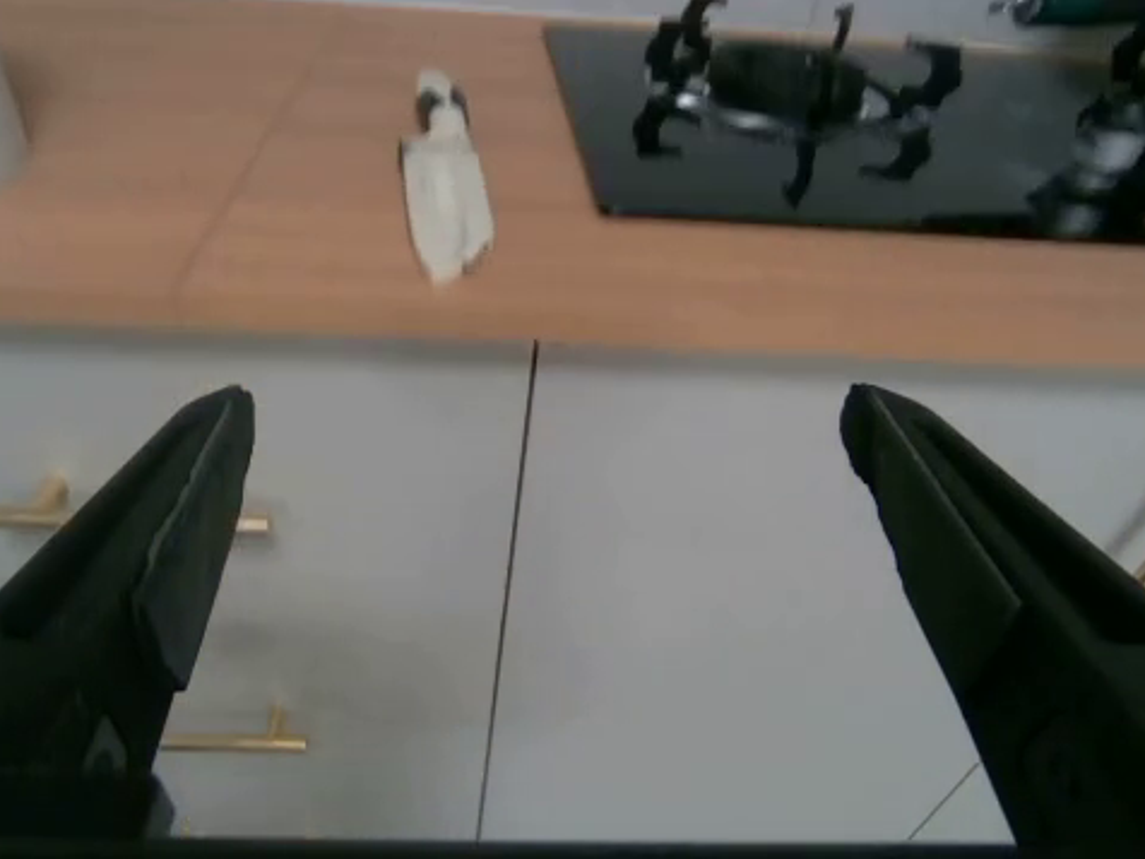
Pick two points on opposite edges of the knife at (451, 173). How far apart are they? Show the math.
Actual size ~ 4.2 cm
Edge pixels: (404, 183), (482, 168)
Apparent size = sqrt((482 - 404)**2 + (183 - 168)**2) = 79 px
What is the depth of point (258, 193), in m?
0.392
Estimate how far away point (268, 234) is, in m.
0.357
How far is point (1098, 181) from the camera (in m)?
0.477
